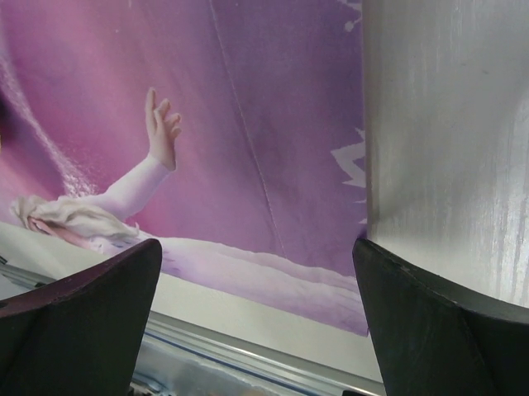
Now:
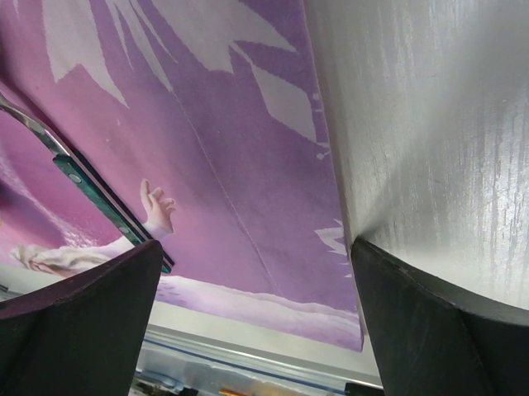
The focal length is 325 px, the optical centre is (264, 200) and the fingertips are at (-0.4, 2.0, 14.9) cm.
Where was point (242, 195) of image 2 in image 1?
[256, 97]
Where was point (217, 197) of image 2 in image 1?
[227, 105]
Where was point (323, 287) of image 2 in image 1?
[333, 239]
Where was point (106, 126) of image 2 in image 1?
[116, 11]
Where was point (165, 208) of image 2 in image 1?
[170, 130]
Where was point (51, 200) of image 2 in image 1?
[52, 123]
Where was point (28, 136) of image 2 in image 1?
[36, 36]
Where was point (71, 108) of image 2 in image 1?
out of view
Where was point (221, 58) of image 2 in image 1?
out of view
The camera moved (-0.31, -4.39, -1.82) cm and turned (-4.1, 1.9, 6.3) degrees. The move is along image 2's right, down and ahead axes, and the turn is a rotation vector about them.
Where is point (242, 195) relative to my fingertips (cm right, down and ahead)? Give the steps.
Match in image 1: (256, 97)
Lens distortion: small
With the camera's turn undone = (256, 97) rotated by (4.1, -1.9, -6.3) degrees = (232, 73)
Shift in y = 73 - 195 = -122 px
Pixels from centre = 73 - 200 = -127 px
Depth = (focal length · move down - pixels from centre · move ahead) / shift = (325 · (-4.39) - (-127) · (-1.82)) / (-122) = (-1426.75 - 231.14) / (-122) = -1657.89 / (-122) = 13.6 cm
Right of the camera = (x - centre x) · depth / focal length = (242 - 264) · 13.6 / 325 = -0.9 cm
Down from the camera = (y - centre y) · depth / focal length = (195 - 200) · 13.6 / 325 = -0.2 cm
From the fingertips = (right, down, depth) - fingertips = (-0.9, -0.2, 13.6) - (-0.4, 2.0, 14.9) = (-0.5, -2.2, -1.3) cm
Between the fingers? no
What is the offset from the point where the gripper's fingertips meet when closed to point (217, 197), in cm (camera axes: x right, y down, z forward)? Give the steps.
Match in image 1: (227, 105)
Lens distortion: small
With the camera's turn undone = (227, 105) rotated by (4.1, -1.9, -6.3) degrees = (203, 84)
Shift in y = 84 - 197 = -113 px
Pixels from centre = 84 - 200 = -116 px
Depth = (focal length · move down - pixels from centre · move ahead) / shift = (325 · (-4.39) - (-116) · (-1.82)) / (-113) = (-1426.75 - 211.12) / (-113) = -1637.87 / (-113) = 14.5 cm
Right of the camera = (x - centre x) · depth / focal length = (217 - 264) · 14.5 / 325 = -2.1 cm
Down from the camera = (y - centre y) · depth / focal length = (197 - 200) · 14.5 / 325 = -0.1 cm
From the fingertips = (right, down, depth) - fingertips = (-2.1, -0.1, 14.5) - (-0.4, 2.0, 14.9) = (-1.7, -2.1, -0.4) cm
Between the fingers? maybe
